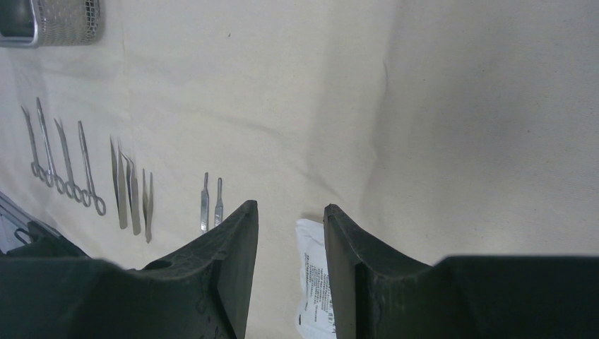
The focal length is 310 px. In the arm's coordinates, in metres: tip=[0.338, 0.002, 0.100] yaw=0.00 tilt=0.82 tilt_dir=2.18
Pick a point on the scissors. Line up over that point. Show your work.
Scissors: at (98, 203)
Going straight down, the gripper lands at: (353, 175)
Offset right in the picture ≈ -0.405 m
Offset up in the picture ≈ -0.097 m
Picture right, in the arm's axes = (cos(yaw), sin(yaw)) = (cos(0.00), sin(0.00)) = (1.000, 0.000)
Picture up, in the arm's axes = (-sin(yaw), cos(yaw)) = (0.000, 1.000)
Move = offset right × picture right + offset up × picture up = -0.405 × (1.000, 0.000) + (-0.097) × (0.000, 1.000) = (-0.405, -0.097) m
New position = tip + move = (0.338, 0.002) + (-0.405, -0.097) = (-0.067, -0.095) m
Length of the move = √((-0.405)² + (-0.097)²) = 0.416 m
Lined up before the move (within 0.02 m)? 0.416 ≥ 0.02, so no
